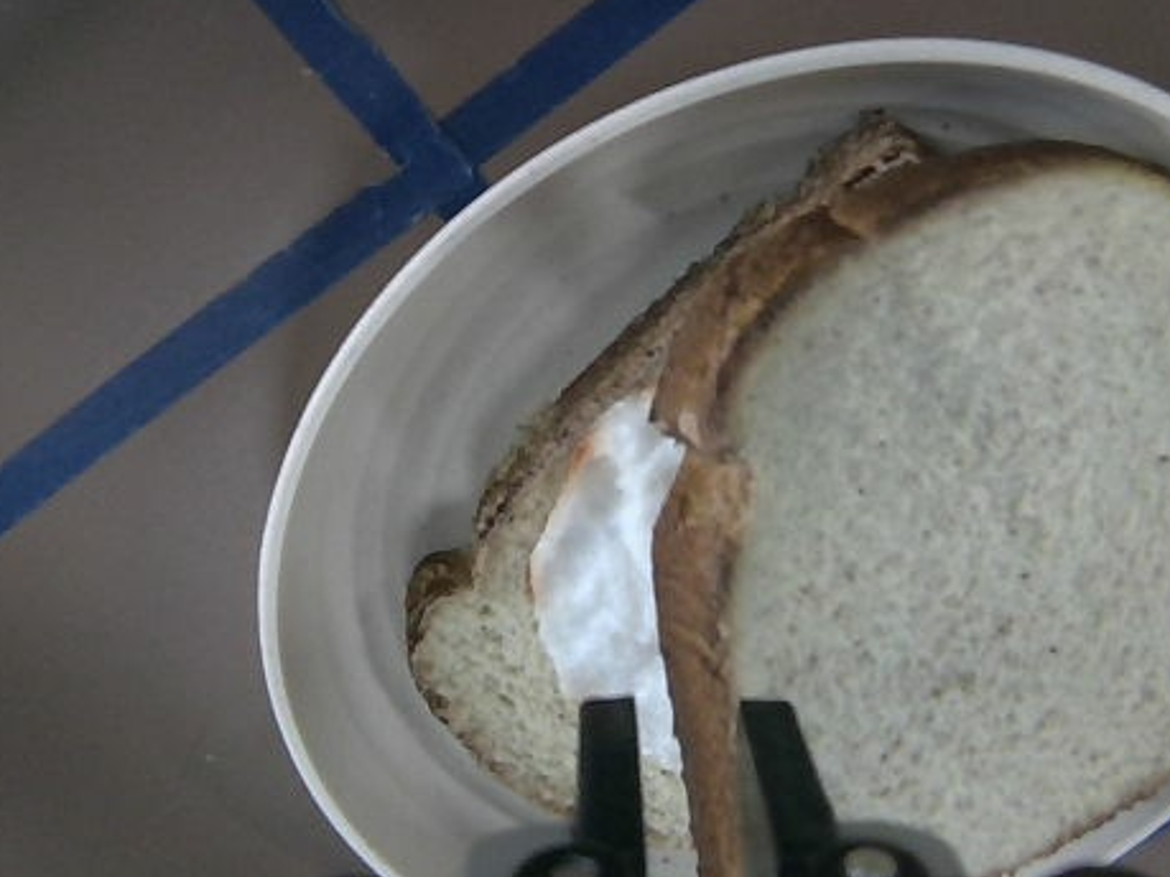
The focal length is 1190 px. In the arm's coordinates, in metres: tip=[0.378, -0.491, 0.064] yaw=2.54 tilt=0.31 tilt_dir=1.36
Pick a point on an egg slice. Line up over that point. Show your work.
Egg slice: at (569, 590)
Where the gripper would land: (655, 660)
Gap right in the picture ≈ -0.012 m
Gap up in the picture ≈ -0.001 m
Picture right, in the arm's axes = (cos(yaw), sin(yaw)) = (cos(2.54), sin(2.54)) = (-0.824, 0.566)
Picture up, in the arm's axes = (-sin(yaw), cos(yaw)) = (-0.566, -0.824)
Move = gap right × picture right + gap up × picture up = -0.012 × (-0.824, 0.566) + (-0.001) × (-0.566, -0.824) = (0.010, -0.006) m
Target = tip + move = (0.378, -0.491) + (0.010, -0.006) = (0.388, -0.497) m
Distance to move = √(0.010² + (-0.006)²) = 0.012 m
Lined up before the move (within 0.02 m)? 0.012 < 0.02, so yes
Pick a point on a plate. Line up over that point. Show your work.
Plate: at (378, 404)
Where the gripper would land: (655, 660)
Gap right in the picture ≈ -0.040 m
Gap up in the picture ≈ 0.036 m
Picture right, in the arm's axes = (cos(yaw), sin(yaw)) = (cos(2.54), sin(2.54)) = (-0.824, 0.566)
Picture up, in the arm's axes = (-sin(yaw), cos(yaw)) = (-0.566, -0.824)
Move = gap right × picture right + gap up × picture up = -0.040 × (-0.824, 0.566) + 0.036 × (-0.566, -0.824) = (0.013, -0.052) m
Target = tip + move = (0.378, -0.491) + (0.013, -0.052) = (0.391, -0.543) m
Distance to move = √(0.013² + (-0.052)²) = 0.054 m
Lined up before the move (within 0.02 m)? 0.054 ≥ 0.02, so no
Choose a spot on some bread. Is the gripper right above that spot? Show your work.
Bread: at (977, 500)
Where the gripper would land: (655, 660)
Gap right in the picture ≈ 0.051 m
Gap up in the picture ≈ 0.021 m
Picture right, in the arm's axes = (cos(yaw), sin(yaw)) = (cos(2.54), sin(2.54)) = (-0.824, 0.566)
Picture up, in the arm's axes = (-sin(yaw), cos(yaw)) = (-0.566, -0.824)
Move = gap right × picture right + gap up × picture up = 0.051 × (-0.824, 0.566) + 0.021 × (-0.566, -0.824) = (-0.054, 0.012) m
Target = tip + move = (0.378, -0.491) + (-0.054, 0.012) = (0.324, -0.479) m
Distance to move = √((-0.054)² + 0.012²) = 0.055 m
Lined up (within 0.02 m)? 0.055 ≥ 0.02, so no
